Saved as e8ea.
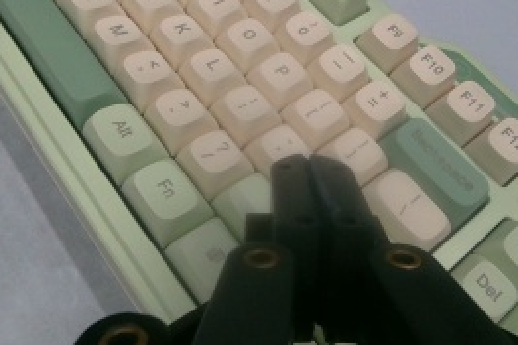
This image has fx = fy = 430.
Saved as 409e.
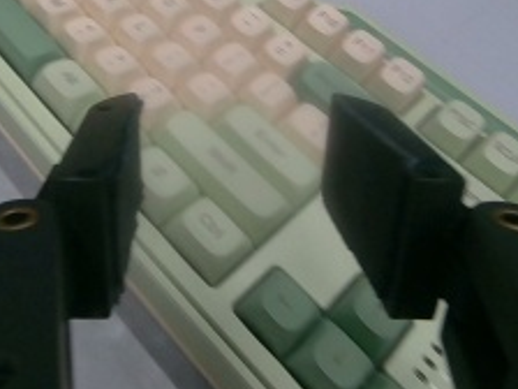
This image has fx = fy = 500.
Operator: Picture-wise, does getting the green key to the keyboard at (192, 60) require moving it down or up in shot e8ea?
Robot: up
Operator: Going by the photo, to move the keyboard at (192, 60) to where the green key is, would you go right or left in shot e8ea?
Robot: right
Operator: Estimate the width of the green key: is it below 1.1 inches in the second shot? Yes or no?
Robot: yes
